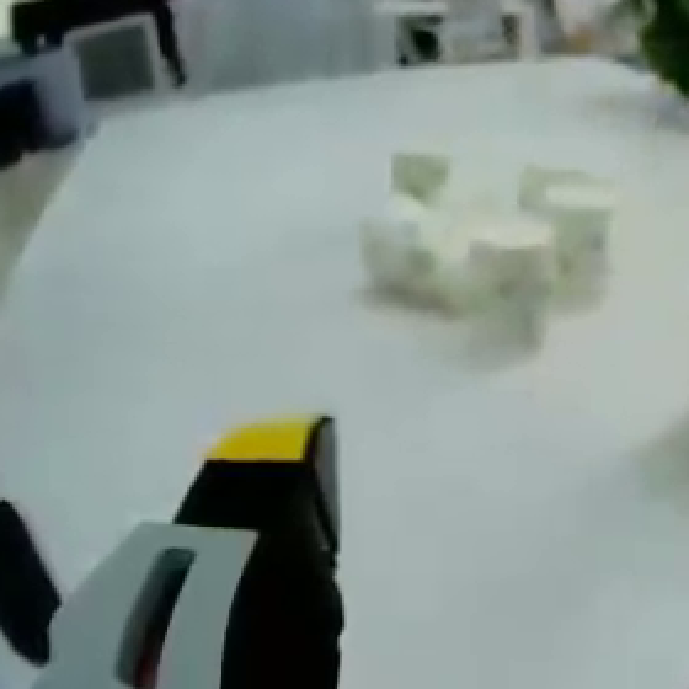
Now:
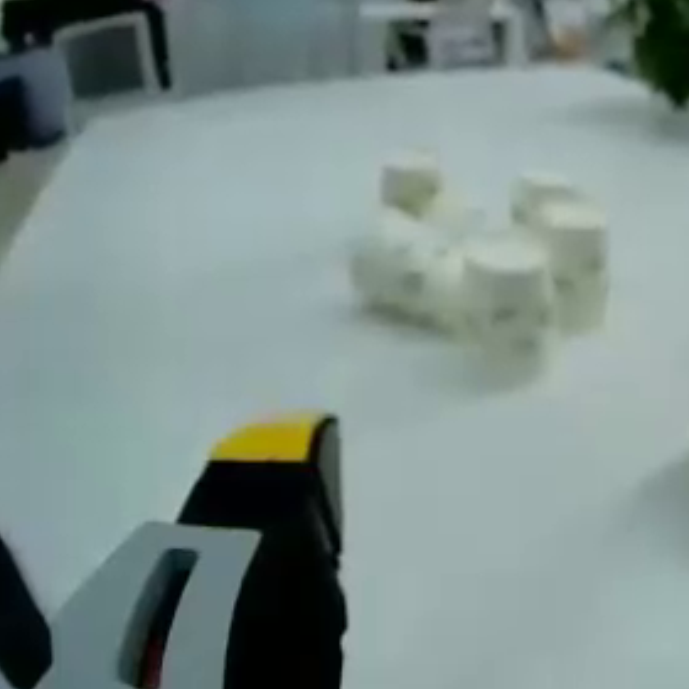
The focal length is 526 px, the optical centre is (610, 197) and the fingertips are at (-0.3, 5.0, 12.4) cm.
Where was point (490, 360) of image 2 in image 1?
[494, 335]
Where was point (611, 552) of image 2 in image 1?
[606, 518]
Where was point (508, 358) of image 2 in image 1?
[511, 333]
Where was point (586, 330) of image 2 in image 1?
[588, 305]
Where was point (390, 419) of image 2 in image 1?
[397, 395]
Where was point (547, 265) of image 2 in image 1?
[551, 244]
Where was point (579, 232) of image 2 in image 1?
[583, 213]
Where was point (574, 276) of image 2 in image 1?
[577, 255]
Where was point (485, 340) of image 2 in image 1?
[490, 317]
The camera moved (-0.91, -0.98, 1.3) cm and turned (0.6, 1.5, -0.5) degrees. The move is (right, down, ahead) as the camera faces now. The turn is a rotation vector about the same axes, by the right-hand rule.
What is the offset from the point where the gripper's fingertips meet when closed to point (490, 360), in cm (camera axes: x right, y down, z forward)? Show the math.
Match in image 1: (494, 335)
Lens distortion: too large to triangulate
Estimated depth: about 30.9 cm
Right of the camera: about -7.4 cm
Down from the camera: about 10.1 cm
Offset = (right, down, depth) - fingertips = (-7.4, 10.1, 30.9) - (-0.3, 5.0, 12.4) = (-7.1, 5.1, 18.5) cm
Between the fingers? no
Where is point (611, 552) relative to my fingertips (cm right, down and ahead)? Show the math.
Match in image 1: (606, 518)
Lens distortion: too large to triangulate
Estimated depth: about 21.2 cm
Right of the camera: about 0.0 cm
Down from the camera: about 17.2 cm
Offset = (right, down, depth) - fingertips = (0.0, 17.2, 21.2) - (-0.3, 5.0, 12.4) = (0.3, 12.2, 8.8) cm
Between the fingers? no
